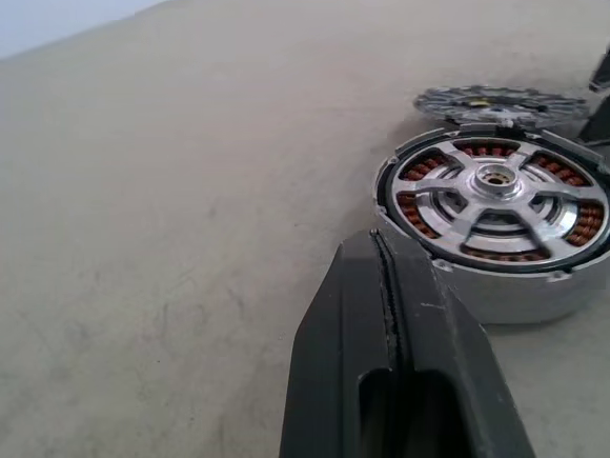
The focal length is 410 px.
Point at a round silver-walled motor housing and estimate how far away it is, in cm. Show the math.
Location: (506, 202)
Endpoints: (431, 131), (597, 292)
Size in pixels = sqrt((597 - 431)^2 + (292 - 131)^2) = 231 px
Real size ≈ 9.3 cm
Distance = focal length * real size / size in pixels = 410 * 9.3 / 231 = 16.5 cm
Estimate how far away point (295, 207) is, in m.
0.204
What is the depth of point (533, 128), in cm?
18.9
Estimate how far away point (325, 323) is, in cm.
6.6
